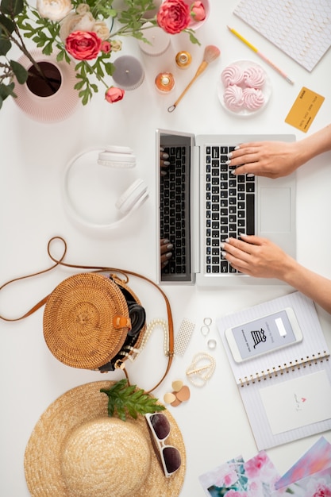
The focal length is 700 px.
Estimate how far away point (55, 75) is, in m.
1.41
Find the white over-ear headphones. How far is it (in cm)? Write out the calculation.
Pixel: (102, 186)
Endpoints: (77, 221), (130, 149)
Size in the image = √((130 - 77)² + (221 - 149)²) = 89 px
Physical size ≈ 19.2 cm
Distance from the camera = focal length · physical size / size in the image = 700 · 19.2 / 89 = 151.0 cm
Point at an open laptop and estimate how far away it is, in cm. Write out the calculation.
Pixel: (217, 207)
Endpoints: (201, 136), (231, 283)
Size in the image = √((231 - 201)² + (283 - 136)²) = 150 px
Physical size ≈ 31.6 cm
Distance from the camera = focal length · physical size / size in the image = 700 · 31.6 / 150 = 147.5 cm
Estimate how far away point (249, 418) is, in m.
1.49
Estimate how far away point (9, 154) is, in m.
1.49
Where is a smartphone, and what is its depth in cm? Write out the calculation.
Pixel: (263, 335)
Endpoints: (229, 347), (298, 323)
Size in the image = √((298 - 229)² + (347 - 323)²) = 73 px
Physical size ≈ 15.4 cm
Distance from the camera = focal length · physical size / size in the image = 700 · 15.4 / 73 = 147.7 cm
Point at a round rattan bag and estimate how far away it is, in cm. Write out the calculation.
Pixel: (93, 321)
Endpoints: (43, 327), (144, 315)
Size in the image = √((144 - 43)² + (327 - 315)²) = 102 px
Physical size ≈ 20.7 cm
Distance from the camera = focal length · physical size / size in the image = 700 · 20.7 / 102 = 142.1 cm
